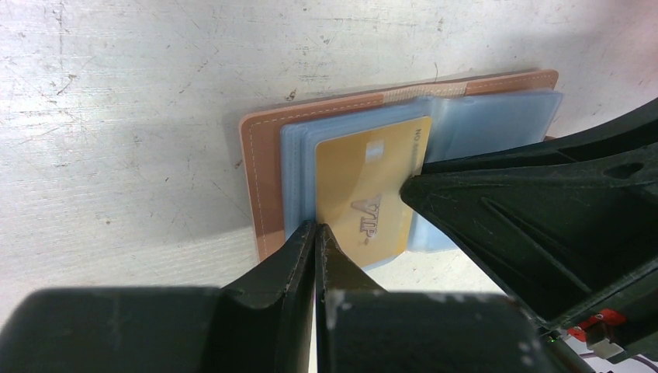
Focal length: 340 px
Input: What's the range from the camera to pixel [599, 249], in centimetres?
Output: 12.0
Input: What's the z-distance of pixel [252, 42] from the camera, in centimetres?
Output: 11.0
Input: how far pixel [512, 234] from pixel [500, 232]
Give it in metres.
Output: 0.005
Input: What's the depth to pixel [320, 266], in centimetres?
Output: 9.2
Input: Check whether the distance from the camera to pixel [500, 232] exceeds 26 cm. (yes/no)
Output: No
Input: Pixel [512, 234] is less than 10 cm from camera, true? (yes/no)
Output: No
